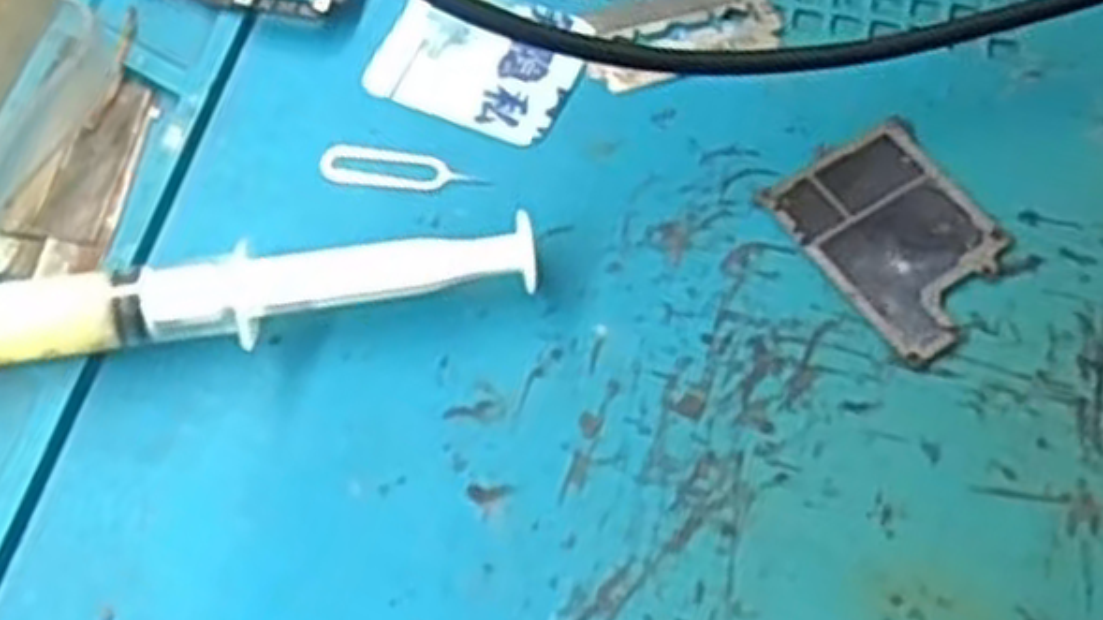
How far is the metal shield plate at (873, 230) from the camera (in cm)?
25.5
